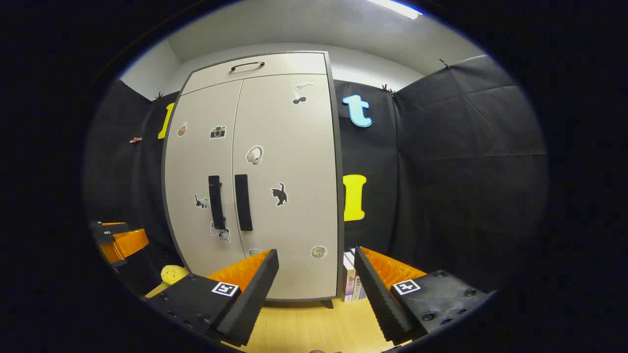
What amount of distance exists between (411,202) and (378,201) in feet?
0.653

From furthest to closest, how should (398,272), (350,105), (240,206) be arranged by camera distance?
1. (350,105)
2. (240,206)
3. (398,272)

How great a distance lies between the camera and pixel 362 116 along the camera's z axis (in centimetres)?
81.6

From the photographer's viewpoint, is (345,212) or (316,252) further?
(345,212)

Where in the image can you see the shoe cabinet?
(294, 195)

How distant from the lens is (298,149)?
355 mm

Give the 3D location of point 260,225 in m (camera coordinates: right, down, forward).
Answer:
(-0.133, 0.127, 0.355)

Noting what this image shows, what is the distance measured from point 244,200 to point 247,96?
0.308 m

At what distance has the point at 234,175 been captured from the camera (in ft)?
1.028

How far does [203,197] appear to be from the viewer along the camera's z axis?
1.107 feet

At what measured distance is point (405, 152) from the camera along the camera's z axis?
0.802m

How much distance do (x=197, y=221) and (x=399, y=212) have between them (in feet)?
3.156

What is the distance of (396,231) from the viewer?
32.25 inches

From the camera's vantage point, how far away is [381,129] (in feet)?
2.764

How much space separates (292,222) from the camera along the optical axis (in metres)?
0.362

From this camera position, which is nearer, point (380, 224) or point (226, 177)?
point (226, 177)

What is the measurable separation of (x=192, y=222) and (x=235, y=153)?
0.267 m

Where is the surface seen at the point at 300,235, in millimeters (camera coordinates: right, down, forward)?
(-36, 155, 366)
